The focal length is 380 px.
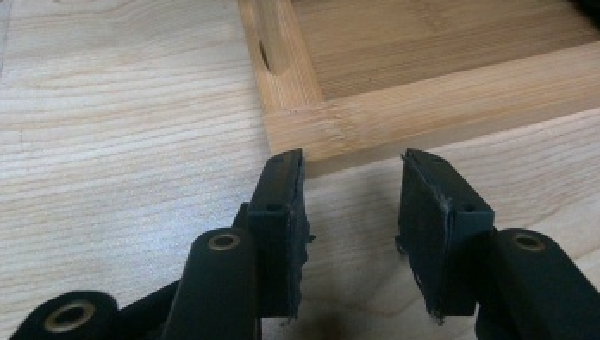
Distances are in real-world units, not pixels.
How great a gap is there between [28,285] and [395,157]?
11.4cm

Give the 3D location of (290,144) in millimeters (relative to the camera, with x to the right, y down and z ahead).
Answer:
(-3, -8, 114)

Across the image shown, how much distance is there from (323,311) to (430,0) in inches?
4.95

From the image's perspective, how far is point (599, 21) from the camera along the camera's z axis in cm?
13.6

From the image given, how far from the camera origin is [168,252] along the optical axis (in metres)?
0.110

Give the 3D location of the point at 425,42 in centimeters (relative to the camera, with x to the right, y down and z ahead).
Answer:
(4.7, -4.8, 13.8)

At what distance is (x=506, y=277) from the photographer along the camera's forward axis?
0.059 metres

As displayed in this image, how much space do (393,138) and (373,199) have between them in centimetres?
1.9

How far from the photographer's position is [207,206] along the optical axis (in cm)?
11.6

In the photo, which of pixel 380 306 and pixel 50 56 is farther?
pixel 50 56

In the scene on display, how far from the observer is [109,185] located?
122 mm

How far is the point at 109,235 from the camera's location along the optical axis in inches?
4.48

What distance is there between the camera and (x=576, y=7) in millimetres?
141

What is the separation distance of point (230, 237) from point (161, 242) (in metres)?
0.049

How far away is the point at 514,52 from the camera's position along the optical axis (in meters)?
0.132

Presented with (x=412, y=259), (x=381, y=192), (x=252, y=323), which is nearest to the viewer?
(x=252, y=323)

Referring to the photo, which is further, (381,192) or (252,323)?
(381,192)
